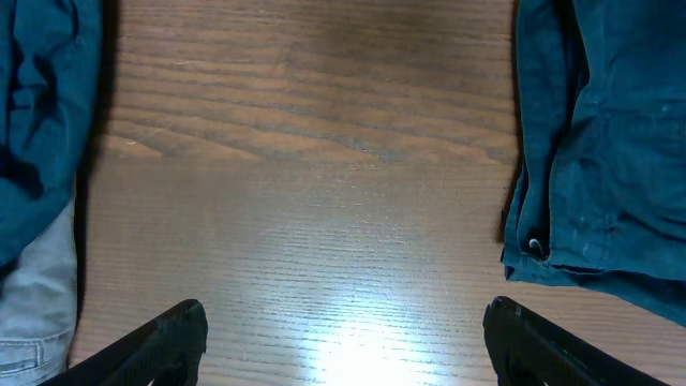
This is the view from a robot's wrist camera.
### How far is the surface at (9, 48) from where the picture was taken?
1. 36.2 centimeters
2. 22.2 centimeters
2

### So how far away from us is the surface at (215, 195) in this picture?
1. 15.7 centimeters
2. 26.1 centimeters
2

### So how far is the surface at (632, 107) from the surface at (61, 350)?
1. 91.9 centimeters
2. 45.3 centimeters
2

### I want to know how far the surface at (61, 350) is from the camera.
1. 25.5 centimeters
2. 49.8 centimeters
1

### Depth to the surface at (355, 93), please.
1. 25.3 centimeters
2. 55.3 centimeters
1

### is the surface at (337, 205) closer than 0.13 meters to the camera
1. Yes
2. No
2

